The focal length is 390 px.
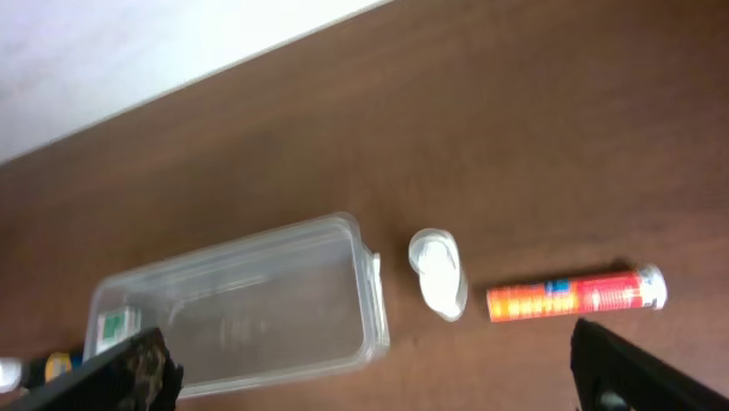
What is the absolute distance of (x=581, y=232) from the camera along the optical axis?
0.379 meters

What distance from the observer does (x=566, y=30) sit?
1.529ft

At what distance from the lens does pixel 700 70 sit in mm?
400

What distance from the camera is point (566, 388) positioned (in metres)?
0.089

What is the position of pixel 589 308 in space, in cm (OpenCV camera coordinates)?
(19.1, 8.8, 33.6)

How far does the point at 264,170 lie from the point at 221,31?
0.241 m

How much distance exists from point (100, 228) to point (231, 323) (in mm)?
310

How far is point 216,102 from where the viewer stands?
621 millimetres

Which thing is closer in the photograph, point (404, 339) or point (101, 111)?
point (404, 339)

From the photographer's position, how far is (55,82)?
2.068 ft

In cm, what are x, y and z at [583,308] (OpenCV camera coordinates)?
(18.7, 8.8, 33.7)

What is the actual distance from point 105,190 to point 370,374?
0.535 metres

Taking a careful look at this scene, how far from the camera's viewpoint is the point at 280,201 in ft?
1.665

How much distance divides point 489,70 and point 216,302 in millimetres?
443

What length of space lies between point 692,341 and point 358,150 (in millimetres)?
373

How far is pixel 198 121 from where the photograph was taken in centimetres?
61.7

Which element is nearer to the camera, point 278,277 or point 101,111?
point 278,277

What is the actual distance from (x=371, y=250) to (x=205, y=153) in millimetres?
316

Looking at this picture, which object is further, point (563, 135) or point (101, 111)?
point (101, 111)

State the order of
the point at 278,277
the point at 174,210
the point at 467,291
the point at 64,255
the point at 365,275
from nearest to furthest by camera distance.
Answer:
the point at 365,275, the point at 467,291, the point at 278,277, the point at 174,210, the point at 64,255

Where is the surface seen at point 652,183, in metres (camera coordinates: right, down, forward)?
(0.274, -0.021, 0.375)

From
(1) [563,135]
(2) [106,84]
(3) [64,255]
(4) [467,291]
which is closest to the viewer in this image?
(4) [467,291]

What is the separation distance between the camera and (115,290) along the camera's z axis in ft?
1.412
